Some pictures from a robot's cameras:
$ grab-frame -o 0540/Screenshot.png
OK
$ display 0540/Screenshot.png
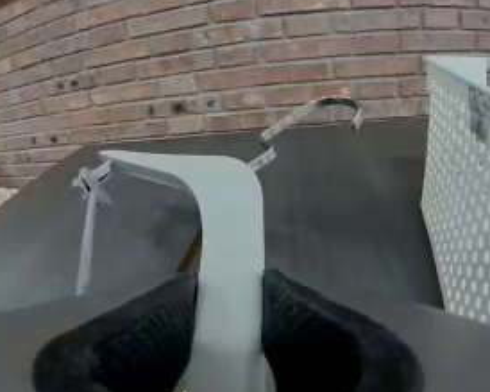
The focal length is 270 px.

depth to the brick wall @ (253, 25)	23.1 in
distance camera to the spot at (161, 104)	28.4 in
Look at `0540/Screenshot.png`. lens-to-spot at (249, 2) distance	21.8 in
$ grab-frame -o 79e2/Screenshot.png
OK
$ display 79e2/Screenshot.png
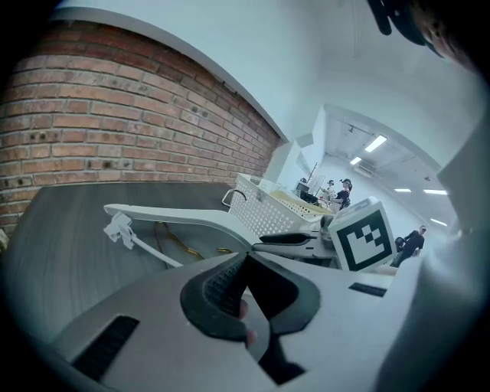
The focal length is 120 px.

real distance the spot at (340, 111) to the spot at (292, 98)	31.1 in
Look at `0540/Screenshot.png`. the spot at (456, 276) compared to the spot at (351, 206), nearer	The spot at (456, 276)
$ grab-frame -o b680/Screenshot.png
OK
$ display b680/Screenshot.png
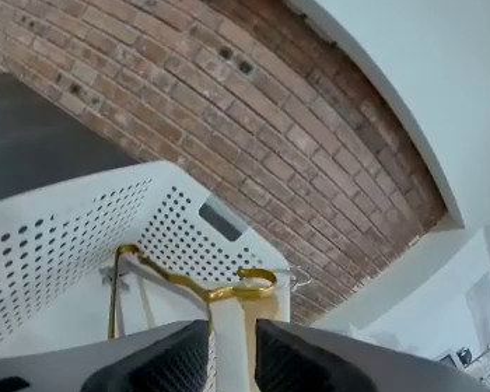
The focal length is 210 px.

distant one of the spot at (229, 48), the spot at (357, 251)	The spot at (357, 251)
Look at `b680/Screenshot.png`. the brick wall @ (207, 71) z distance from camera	23.4 in
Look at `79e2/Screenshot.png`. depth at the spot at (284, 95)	32.4 in
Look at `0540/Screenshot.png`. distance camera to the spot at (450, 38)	21.4 in
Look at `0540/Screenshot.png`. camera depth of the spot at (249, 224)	5.4 in
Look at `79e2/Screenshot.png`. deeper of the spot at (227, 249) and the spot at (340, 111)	The spot at (340, 111)
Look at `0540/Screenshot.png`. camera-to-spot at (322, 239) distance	14.2 in
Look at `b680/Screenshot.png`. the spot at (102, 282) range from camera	11.4 in
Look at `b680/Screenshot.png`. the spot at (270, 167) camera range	28.4 in
